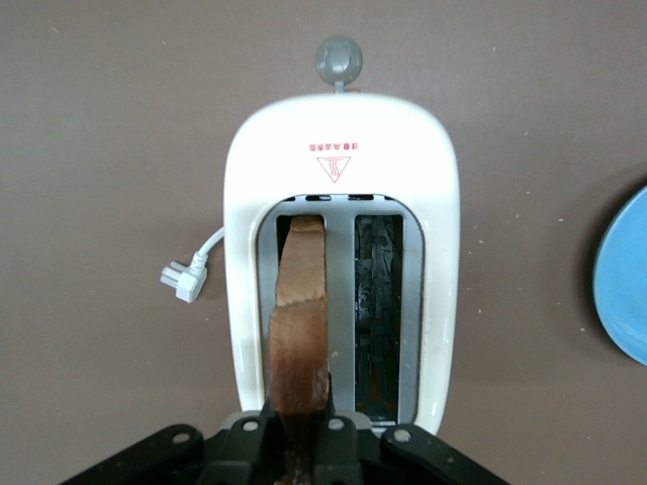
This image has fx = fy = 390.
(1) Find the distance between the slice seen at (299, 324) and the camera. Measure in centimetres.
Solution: The camera sees the slice seen at (299, 324) at a depth of 13.6 cm.
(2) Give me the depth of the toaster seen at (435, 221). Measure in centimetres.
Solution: Along the camera's viewing axis, the toaster seen at (435, 221) is 20.2 cm out.
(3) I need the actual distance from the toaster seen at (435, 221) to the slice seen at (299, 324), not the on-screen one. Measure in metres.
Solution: Straight-line distance, the toaster seen at (435, 221) to the slice seen at (299, 324): 0.101 m.
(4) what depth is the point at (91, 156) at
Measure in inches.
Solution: Along the camera's viewing axis, the point at (91, 156) is 14.5 in out.
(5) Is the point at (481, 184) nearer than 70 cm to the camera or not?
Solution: yes
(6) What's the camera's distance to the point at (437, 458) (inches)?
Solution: The point at (437, 458) is at a depth of 3.9 in.
